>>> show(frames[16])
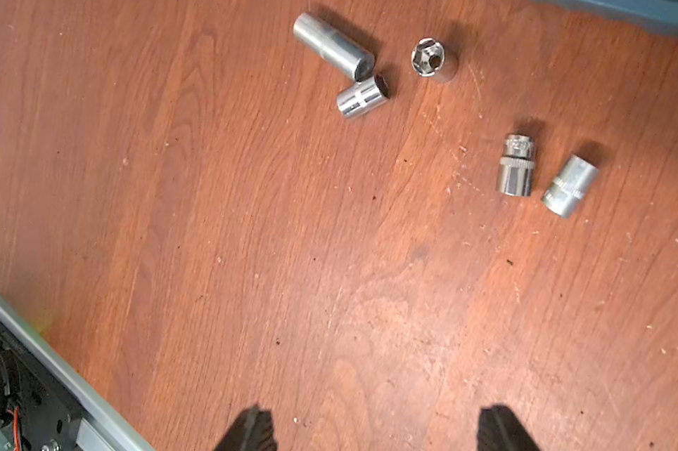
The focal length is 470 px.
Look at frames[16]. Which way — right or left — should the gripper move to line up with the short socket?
Right.
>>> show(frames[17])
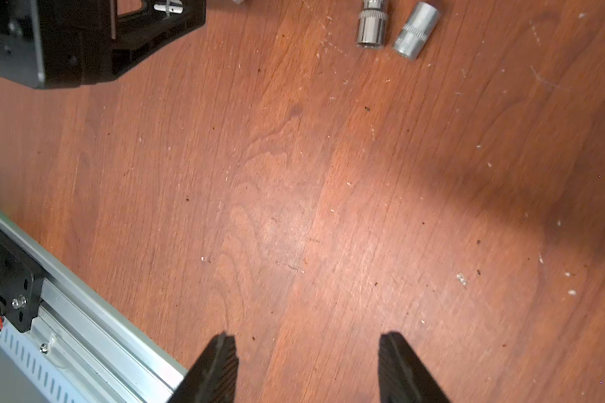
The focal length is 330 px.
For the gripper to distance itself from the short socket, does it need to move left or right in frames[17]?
Left.
